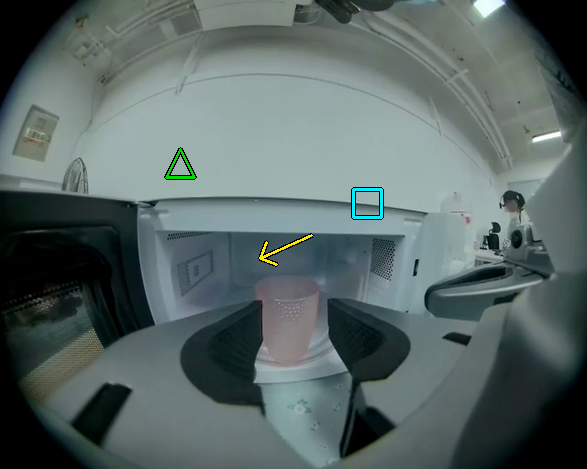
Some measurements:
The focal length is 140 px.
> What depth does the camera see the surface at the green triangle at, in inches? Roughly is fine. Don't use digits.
four inches
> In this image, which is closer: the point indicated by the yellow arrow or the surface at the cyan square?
the surface at the cyan square
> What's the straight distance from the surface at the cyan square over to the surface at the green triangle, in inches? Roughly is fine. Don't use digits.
seven inches
